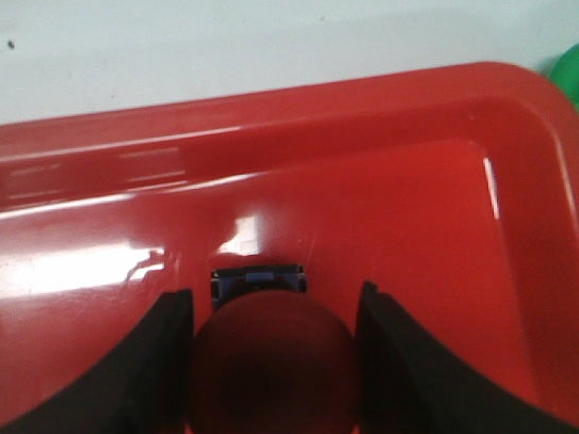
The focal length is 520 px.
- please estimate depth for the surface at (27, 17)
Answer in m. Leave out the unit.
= 0.194
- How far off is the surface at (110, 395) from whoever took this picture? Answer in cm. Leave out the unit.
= 7.5
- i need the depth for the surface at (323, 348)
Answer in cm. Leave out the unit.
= 10.6
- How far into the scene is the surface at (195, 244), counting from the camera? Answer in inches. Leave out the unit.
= 7.9
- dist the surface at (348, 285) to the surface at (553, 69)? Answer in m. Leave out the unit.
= 0.117
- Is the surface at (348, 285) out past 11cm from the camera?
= Yes
